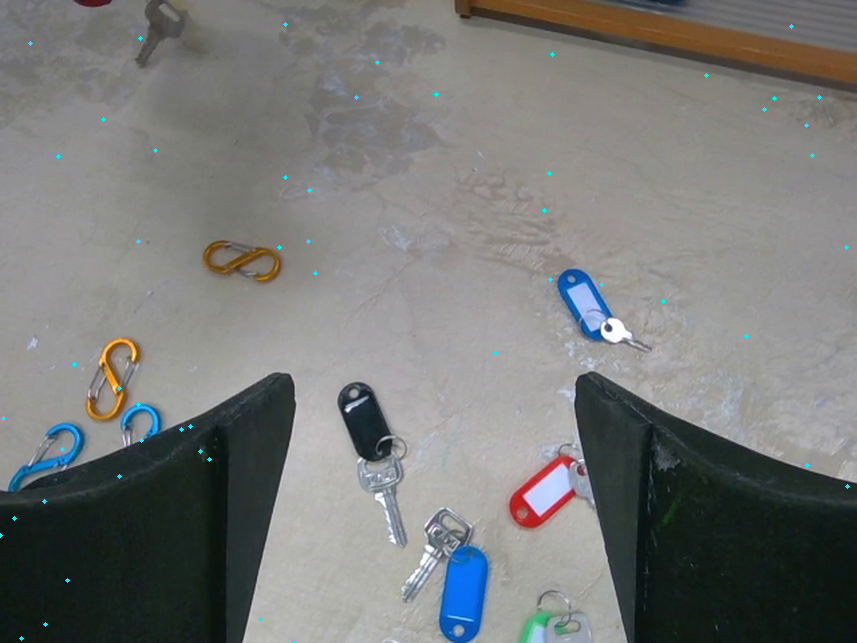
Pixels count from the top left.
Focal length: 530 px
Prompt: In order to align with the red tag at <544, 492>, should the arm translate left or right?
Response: right

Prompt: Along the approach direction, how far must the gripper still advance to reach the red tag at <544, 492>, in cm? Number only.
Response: 3.1

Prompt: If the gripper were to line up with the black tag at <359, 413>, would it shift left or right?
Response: left

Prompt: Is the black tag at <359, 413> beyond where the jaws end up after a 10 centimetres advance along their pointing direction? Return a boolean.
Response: False

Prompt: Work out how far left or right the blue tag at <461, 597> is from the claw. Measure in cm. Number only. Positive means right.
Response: 1.4

